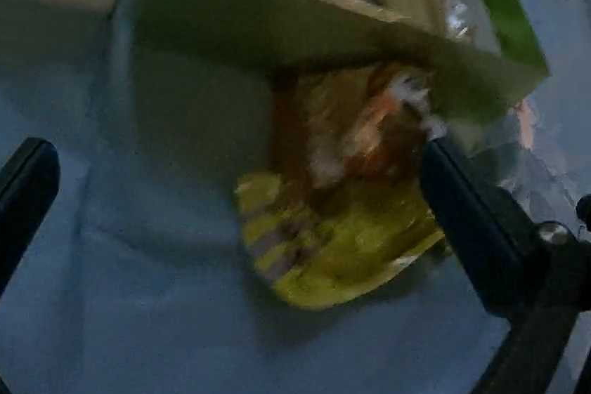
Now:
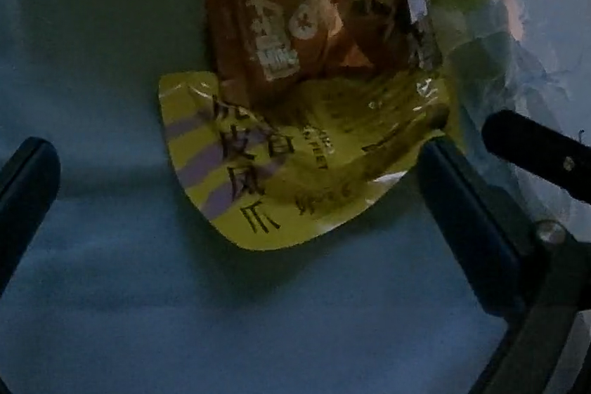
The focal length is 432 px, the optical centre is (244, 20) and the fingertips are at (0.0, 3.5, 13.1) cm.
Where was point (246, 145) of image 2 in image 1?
[299, 231]
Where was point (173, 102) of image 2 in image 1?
[246, 196]
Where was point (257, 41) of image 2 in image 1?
[313, 154]
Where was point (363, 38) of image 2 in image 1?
[394, 154]
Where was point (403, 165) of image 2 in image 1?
[416, 251]
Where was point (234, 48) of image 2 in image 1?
[294, 156]
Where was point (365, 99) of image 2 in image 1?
[391, 199]
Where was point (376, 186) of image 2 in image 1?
[394, 266]
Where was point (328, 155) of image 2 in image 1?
[359, 242]
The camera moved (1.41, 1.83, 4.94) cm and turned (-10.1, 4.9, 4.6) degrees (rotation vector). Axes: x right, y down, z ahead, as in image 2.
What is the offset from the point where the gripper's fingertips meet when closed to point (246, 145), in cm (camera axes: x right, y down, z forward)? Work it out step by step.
Match in image 1: (299, 231)
Lens distortion: too large to triangulate
Depth ≈ 14.1 cm
Right of the camera = (x - centre x) × depth / focal length = (246 - 244) × 14.1 / 432 = 0.1 cm
Down from the camera = (y - centre y) × depth / focal length = (145 - 20) × 14.1 / 432 = 4.1 cm
From the fingertips = (right, down, depth) - fingertips = (0.1, 4.1, 14.1) - (0.0, 3.5, 13.1) = (0.1, 0.6, 1.0) cm
Between the fingers? maybe
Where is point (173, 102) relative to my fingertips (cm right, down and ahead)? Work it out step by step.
Match in image 1: (246, 196)
Lens distortion: small
Without the rotation = (246, 196) rotated by (10.1, -4.9, -4.6) degrees = (220, 113)
Shift in x = 220 - 173 = 47 px
Pixels from centre = 220 - 244 = -24 px
Depth = (focal length × move right - pixels from centre × move ahead) / shift = (432 × 1.41 - (-24) × 4.94) / 47 = (609.12 - (-118.56)) / 47 = 727.68 / 47 = 15.5 cm
Right of the camera = (x - centre x) × depth / focal length = (173 - 244) × 15.5 / 432 = -2.5 cm
Down from the camera = (y - centre y) × depth / focal length = (102 - 20) × 15.5 / 432 = 2.9 cm
From the fingertips = (right, down, depth) - fingertips = (-2.5, 2.9, 15.5) - (0.0, 3.5, 13.1) = (-2.5, -0.6, 2.4) cm
Between the fingers? no
